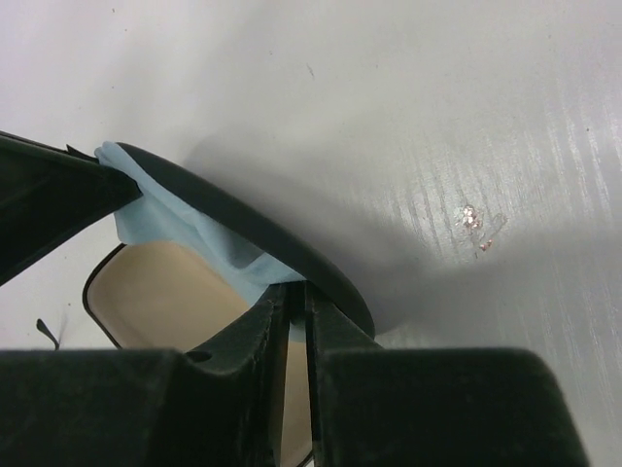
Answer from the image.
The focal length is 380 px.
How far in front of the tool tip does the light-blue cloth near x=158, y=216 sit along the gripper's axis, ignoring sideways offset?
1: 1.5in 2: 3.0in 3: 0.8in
1
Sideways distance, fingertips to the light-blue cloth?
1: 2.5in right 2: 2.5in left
2
